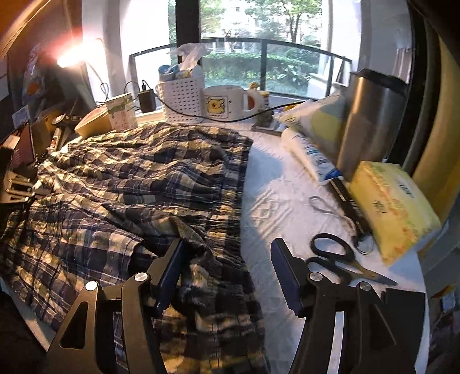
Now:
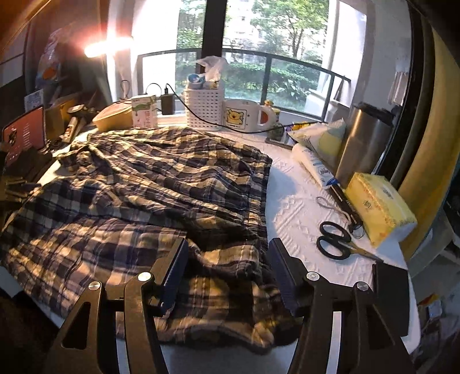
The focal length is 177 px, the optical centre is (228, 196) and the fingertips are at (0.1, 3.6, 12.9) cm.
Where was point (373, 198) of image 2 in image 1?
[386, 197]
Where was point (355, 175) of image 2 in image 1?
[362, 165]
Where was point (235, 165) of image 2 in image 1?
[207, 155]
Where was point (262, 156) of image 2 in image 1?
[240, 139]
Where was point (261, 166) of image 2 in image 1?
[239, 150]
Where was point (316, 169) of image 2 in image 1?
[311, 158]
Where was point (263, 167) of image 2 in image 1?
[241, 152]
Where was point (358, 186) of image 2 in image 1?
[367, 180]
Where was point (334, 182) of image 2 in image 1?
[335, 174]
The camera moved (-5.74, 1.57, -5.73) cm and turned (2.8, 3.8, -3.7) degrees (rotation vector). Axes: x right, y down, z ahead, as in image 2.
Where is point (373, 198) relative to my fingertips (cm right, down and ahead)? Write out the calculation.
Match in image 1: (386, 197)
Lens distortion: too large to triangulate
Depth ≈ 19.8 cm
Right of the camera ≈ 21.4 cm
Down from the camera ≈ 0.3 cm
From the fingertips = (right, down, depth) − fingertips = (21.4, 0.3, 19.8) − (0.1, 3.6, 12.9) = (21.3, -3.3, 6.9) cm
Between the fingers? no
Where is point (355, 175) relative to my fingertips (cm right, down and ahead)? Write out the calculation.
Match in image 1: (362, 165)
Lens distortion: too large to triangulate
Depth ≈ 23.9 cm
Right of the camera ≈ 21.2 cm
Down from the camera ≈ -3.6 cm
From the fingertips = (right, down, depth) − fingertips = (21.2, -3.6, 23.9) − (0.1, 3.6, 12.9) = (21.1, -7.2, 11.0) cm
Between the fingers? no
